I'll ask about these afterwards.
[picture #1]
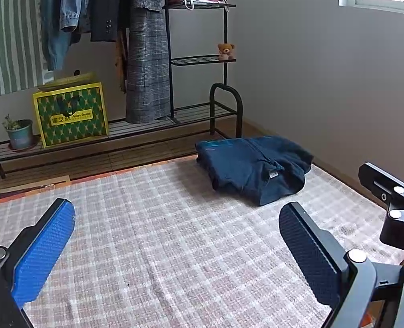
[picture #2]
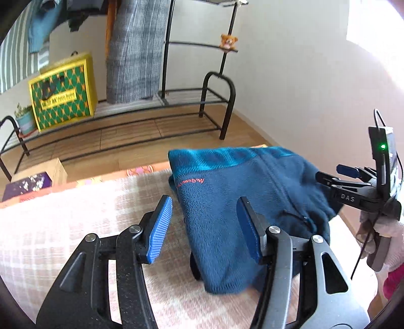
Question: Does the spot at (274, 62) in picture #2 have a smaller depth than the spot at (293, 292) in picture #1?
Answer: no

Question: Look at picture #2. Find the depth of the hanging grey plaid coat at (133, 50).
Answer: 39.6 centimeters

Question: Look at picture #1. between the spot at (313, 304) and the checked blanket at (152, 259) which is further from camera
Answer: the checked blanket at (152, 259)

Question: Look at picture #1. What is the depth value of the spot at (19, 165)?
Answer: 120.7 centimeters

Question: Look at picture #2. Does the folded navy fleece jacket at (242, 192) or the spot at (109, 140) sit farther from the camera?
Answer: the spot at (109, 140)

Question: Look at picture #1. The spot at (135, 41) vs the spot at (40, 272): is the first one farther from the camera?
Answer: yes

